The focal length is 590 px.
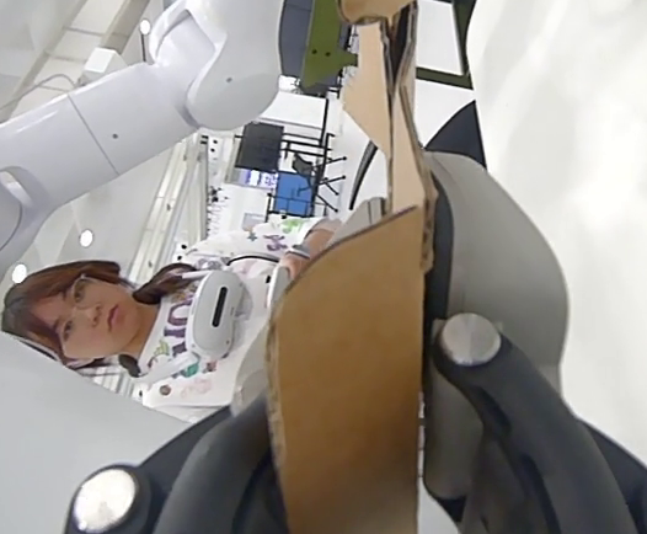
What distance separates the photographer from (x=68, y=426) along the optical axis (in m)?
0.458

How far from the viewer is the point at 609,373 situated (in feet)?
1.009

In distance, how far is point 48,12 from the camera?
18.913ft

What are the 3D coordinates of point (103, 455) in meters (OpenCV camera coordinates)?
(-0.155, 0.132, 0.461)

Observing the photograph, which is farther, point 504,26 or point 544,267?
point 504,26

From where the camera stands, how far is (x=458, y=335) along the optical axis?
0.280 ft

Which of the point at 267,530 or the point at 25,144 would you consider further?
the point at 25,144

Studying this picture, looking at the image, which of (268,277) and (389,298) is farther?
(268,277)

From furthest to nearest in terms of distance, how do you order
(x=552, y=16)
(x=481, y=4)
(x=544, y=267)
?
(x=481, y=4) > (x=552, y=16) > (x=544, y=267)

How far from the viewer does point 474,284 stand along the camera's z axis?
0.324 ft

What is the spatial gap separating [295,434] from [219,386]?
0.986 meters

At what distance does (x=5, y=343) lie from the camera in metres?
0.472

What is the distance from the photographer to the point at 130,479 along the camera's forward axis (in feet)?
0.256

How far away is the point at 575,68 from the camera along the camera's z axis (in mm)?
357

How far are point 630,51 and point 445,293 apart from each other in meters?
0.274

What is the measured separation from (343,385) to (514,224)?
1.78 inches

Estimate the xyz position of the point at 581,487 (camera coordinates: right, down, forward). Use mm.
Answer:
(30, 26, 67)

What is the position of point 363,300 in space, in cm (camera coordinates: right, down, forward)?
(0.5, 0.4, 7.8)

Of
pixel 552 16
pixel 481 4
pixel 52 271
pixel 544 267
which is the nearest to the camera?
pixel 544 267

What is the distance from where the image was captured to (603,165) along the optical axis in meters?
0.320

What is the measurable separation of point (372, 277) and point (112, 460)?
436mm

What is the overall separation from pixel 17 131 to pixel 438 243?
53.6 centimetres

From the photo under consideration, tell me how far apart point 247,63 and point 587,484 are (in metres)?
0.523
